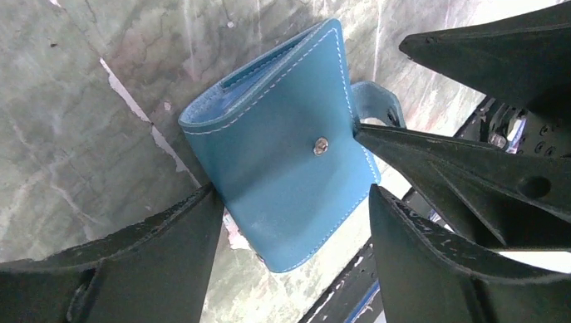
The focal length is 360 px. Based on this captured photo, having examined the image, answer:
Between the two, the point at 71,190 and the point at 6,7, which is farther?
the point at 71,190

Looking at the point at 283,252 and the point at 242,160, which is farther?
the point at 283,252

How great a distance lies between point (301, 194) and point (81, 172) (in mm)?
85

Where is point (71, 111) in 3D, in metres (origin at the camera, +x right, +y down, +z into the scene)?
(-0.061, -0.015, 0.107)

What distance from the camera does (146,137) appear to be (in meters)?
0.125

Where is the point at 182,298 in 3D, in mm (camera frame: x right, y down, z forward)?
(-29, 39, 106)

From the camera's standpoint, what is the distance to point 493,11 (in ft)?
0.898

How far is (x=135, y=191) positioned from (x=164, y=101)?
3.4cm

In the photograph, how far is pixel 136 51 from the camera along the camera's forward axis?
0.366 feet

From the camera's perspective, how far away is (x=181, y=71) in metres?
0.124

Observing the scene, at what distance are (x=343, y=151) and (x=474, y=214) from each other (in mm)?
67

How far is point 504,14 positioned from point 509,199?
23.1cm

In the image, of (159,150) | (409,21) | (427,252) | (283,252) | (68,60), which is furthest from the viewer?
(409,21)

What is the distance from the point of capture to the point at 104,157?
11.9 centimetres

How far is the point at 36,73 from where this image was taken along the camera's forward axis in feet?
0.320

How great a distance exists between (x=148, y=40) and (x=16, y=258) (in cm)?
7.7

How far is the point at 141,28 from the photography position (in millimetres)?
109

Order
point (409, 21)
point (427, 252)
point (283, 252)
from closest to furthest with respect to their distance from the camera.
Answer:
point (427, 252) → point (283, 252) → point (409, 21)

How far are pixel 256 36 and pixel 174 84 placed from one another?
37 mm

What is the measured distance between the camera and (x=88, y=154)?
11.5cm

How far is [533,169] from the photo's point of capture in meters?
0.112

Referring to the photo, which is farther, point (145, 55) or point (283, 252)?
point (283, 252)

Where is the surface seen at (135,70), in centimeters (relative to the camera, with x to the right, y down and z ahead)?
(-4.6, -2.8, 11.3)
